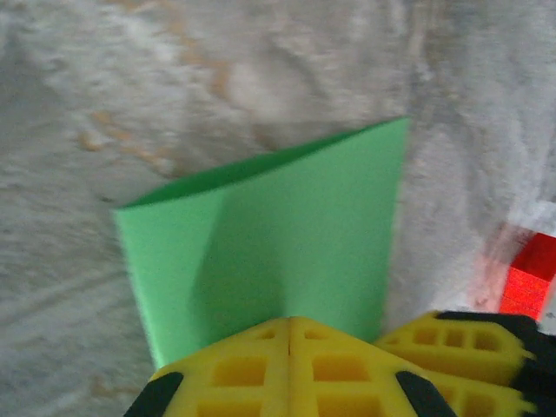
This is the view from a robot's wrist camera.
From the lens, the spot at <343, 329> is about 13 cm away.
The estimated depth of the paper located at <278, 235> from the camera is 9 cm.
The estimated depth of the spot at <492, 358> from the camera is 12 cm.
